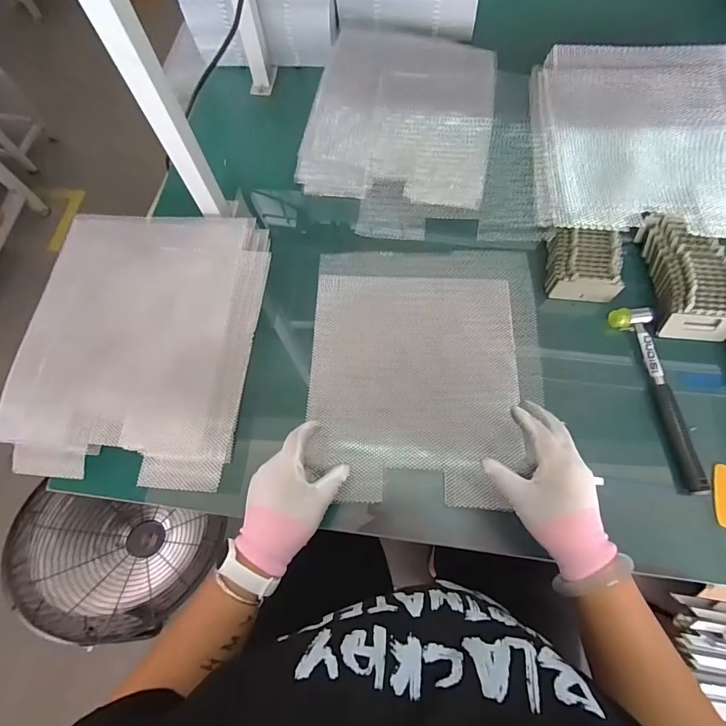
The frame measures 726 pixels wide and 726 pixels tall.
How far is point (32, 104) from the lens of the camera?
1.534 metres

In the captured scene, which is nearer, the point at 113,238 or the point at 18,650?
the point at 113,238

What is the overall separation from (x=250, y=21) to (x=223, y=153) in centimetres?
23.2

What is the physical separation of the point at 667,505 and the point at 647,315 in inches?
25.39

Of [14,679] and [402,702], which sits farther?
[14,679]

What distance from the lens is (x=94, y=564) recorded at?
0.831 m

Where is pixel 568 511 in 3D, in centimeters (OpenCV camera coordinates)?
(19.7, 14.3, 37.8)

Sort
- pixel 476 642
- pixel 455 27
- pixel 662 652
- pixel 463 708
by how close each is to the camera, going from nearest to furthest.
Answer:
1. pixel 463 708
2. pixel 476 642
3. pixel 662 652
4. pixel 455 27

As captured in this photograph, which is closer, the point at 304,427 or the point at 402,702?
the point at 402,702

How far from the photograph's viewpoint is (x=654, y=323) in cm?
54.4

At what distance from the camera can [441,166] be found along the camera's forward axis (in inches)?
23.50

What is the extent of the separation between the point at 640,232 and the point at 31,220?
1884 millimetres

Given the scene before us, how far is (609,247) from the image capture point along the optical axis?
1.761 feet

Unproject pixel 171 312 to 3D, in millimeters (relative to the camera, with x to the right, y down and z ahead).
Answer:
(-282, -74, 577)

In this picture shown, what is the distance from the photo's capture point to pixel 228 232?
1.927ft

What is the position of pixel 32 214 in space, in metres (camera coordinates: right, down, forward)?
(-1.224, -0.548, 1.452)

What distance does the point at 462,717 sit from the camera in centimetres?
23.9

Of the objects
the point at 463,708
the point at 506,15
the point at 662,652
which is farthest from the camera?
the point at 506,15

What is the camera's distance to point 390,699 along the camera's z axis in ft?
0.801

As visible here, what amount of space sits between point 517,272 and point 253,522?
433mm

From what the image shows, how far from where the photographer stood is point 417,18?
721 mm

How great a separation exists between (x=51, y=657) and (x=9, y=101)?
2.144m

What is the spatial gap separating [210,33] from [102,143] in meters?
1.500
